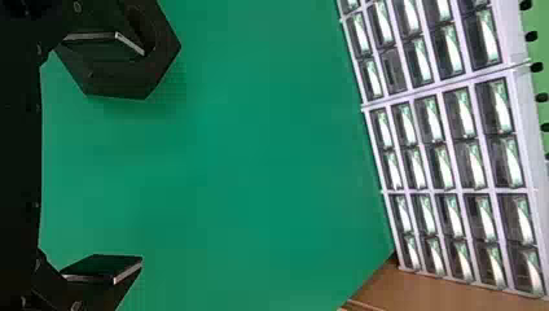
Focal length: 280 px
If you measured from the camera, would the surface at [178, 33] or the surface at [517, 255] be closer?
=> The surface at [178, 33].
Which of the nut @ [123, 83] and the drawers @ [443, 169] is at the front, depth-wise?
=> The nut.
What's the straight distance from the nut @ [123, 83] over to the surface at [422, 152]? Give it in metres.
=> 0.435 metres.
